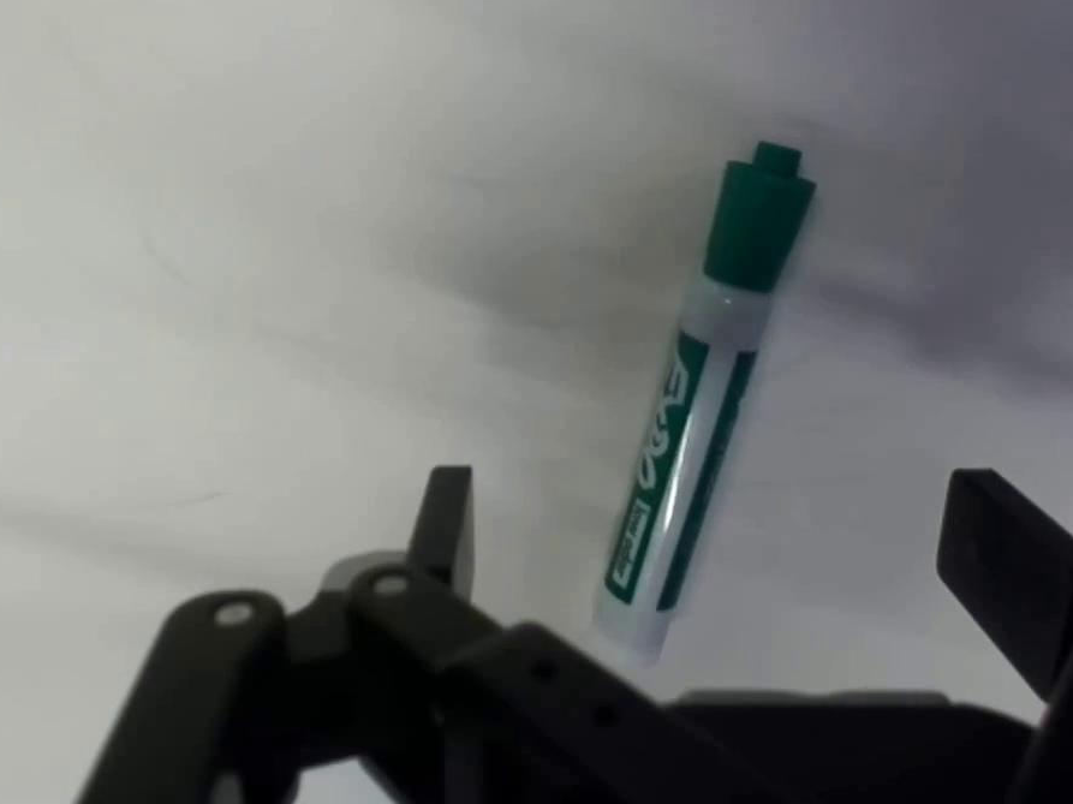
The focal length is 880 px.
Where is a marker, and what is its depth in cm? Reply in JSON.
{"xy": [762, 204], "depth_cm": 17.9}
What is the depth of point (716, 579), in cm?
22.1
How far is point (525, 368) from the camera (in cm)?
20.0
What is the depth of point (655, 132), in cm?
18.2
